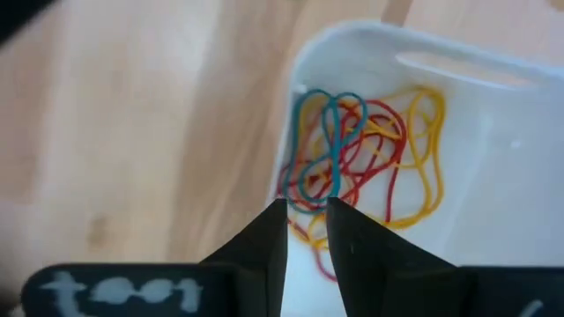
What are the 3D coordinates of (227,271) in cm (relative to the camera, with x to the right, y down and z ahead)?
(-0.7, 1.4, 3.5)

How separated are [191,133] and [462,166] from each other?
17.6 centimetres

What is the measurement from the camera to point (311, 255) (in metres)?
0.201

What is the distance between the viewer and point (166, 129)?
0.184m

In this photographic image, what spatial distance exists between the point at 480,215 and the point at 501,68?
9.5 centimetres

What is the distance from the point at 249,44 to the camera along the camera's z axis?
0.170m

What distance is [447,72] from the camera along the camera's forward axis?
171 mm

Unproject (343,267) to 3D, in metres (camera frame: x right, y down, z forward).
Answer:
(0.017, 0.031, 0.084)

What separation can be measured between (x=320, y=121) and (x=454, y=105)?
82mm

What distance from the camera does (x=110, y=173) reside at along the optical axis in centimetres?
19.3

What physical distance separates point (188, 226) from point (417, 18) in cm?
19.8

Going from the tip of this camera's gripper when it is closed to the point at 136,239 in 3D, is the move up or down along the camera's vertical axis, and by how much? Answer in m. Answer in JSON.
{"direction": "down", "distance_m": 0.038}

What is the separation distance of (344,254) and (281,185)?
0.108 m

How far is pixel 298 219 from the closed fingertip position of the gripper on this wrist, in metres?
0.086

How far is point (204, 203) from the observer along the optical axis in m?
0.197

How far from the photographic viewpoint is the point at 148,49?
0.172 meters

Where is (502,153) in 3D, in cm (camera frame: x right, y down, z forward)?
(14.1, -0.5, 18.1)

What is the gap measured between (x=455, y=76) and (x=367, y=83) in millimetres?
53

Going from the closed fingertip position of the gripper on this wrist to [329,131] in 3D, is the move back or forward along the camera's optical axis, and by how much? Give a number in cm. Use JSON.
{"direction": "forward", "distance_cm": 6.7}

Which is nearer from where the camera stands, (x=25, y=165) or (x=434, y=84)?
(x=434, y=84)

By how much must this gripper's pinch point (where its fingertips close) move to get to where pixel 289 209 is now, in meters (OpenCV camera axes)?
(-0.006, 0.013, 0.082)

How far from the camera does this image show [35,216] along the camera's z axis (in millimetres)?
203

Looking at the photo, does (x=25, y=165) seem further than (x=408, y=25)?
Yes

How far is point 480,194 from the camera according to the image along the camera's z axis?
0.615 ft
